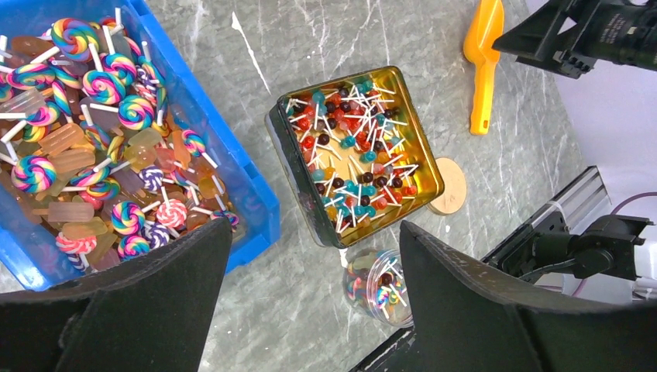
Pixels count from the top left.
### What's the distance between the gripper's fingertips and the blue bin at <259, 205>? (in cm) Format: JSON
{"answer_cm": 12.7}

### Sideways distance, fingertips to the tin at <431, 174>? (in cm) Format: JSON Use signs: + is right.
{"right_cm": 13.6}

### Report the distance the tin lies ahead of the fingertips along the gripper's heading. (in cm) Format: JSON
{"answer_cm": 20.3}

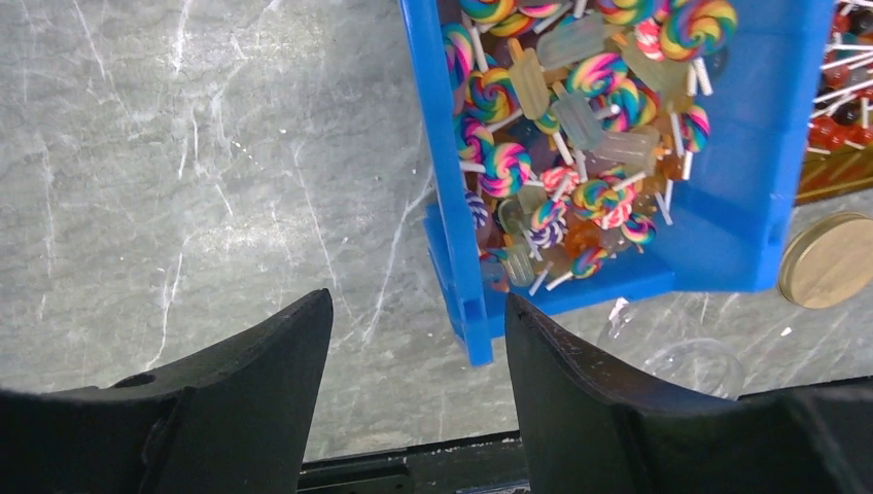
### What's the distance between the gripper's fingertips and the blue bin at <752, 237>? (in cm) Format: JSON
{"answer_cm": 16.6}

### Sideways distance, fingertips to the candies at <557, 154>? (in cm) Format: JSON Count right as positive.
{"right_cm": 6.5}

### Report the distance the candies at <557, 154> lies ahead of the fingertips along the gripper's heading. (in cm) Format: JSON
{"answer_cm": 9.5}

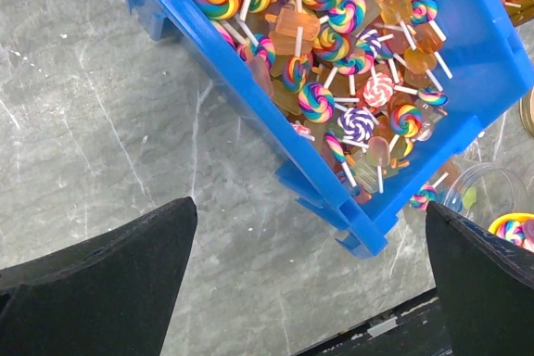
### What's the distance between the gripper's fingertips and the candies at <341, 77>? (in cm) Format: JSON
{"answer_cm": 15.6}

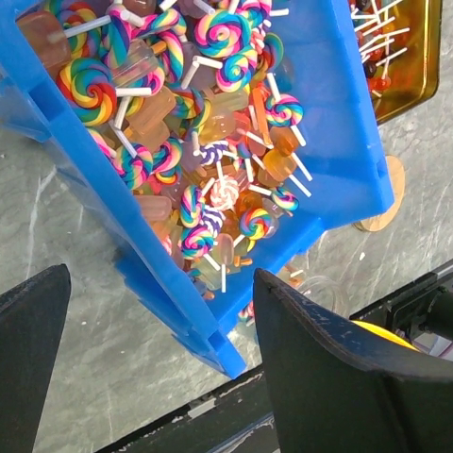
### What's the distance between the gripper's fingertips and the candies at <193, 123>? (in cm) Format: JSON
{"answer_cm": 11.3}

